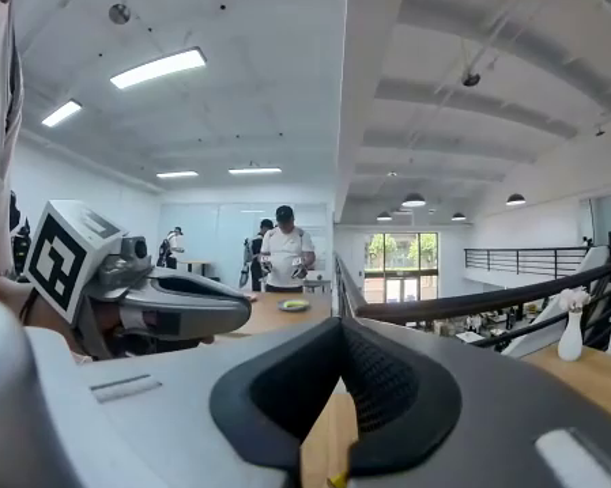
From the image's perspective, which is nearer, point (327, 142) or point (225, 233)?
point (327, 142)

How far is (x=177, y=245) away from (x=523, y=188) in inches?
359.18

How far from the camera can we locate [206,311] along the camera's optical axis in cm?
16.9

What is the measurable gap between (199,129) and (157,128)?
1.017 m

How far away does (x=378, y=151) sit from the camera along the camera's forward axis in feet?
14.311

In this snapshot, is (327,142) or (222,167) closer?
(327,142)

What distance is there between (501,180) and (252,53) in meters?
7.336

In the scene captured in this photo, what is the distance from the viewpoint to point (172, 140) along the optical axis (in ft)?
14.382

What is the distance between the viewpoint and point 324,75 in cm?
237.7

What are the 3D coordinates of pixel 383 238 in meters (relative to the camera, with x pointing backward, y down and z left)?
(-6.195, -0.134, -2.434)

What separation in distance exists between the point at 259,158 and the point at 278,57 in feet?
10.199

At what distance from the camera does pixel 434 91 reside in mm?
2327

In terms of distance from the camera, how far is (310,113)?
131.74 inches

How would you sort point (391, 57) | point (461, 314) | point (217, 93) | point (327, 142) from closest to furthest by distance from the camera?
point (461, 314) → point (391, 57) → point (217, 93) → point (327, 142)

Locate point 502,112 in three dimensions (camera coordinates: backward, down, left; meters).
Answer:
(-2.203, -2.328, -3.537)

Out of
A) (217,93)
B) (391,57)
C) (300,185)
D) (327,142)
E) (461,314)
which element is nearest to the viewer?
(461,314)

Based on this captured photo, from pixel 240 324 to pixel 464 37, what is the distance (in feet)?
9.706

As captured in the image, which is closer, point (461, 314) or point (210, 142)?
point (461, 314)

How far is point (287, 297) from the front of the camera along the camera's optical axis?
1.935 meters

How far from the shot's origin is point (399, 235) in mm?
6154

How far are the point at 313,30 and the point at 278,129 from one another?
2.430 meters

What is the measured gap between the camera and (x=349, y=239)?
6310 millimetres

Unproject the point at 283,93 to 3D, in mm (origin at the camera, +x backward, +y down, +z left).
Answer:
(-2830, -2418, 436)
